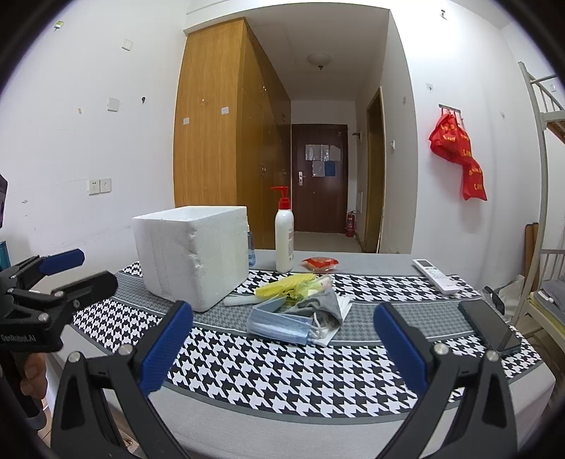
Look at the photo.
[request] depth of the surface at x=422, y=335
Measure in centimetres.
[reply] 7.0 cm, roughly.
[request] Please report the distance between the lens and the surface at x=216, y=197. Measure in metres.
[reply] 1.585 m or so.
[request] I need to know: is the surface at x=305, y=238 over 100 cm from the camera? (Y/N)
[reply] Y
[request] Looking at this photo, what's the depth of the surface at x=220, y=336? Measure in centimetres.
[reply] 28.4 cm from the camera.
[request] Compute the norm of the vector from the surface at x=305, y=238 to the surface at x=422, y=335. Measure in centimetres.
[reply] ~360.5 cm
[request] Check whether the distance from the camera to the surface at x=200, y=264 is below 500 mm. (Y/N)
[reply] Y
